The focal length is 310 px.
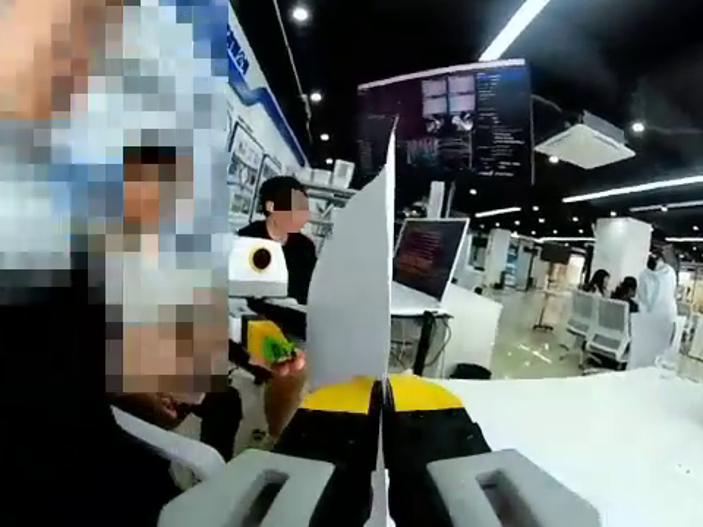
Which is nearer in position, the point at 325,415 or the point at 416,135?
the point at 325,415

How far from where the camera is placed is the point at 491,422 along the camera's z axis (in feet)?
1.515

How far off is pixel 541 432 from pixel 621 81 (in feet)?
9.699

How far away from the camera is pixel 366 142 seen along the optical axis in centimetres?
97.6

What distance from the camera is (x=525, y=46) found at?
5.673 ft

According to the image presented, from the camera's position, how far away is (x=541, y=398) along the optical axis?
0.548m

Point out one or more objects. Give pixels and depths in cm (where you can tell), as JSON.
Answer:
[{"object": "hanging screen", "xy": [445, 117], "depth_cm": 77.0}, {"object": "paper", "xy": [358, 300]}, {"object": "person", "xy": [284, 227]}]

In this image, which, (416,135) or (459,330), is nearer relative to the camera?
(416,135)

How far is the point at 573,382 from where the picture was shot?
24.49 inches

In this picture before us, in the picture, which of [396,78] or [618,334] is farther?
[618,334]

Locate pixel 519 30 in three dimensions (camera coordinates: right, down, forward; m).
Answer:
(1.015, -1.446, 1.286)

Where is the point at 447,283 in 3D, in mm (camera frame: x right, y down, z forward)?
(238, 52, 743)

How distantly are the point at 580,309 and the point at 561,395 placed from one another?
295.6cm

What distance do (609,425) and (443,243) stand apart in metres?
0.631

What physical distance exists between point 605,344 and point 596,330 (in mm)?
226

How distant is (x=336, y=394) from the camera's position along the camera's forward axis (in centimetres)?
9.2

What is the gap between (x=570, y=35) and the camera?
4.563 ft

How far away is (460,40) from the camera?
1.978 meters
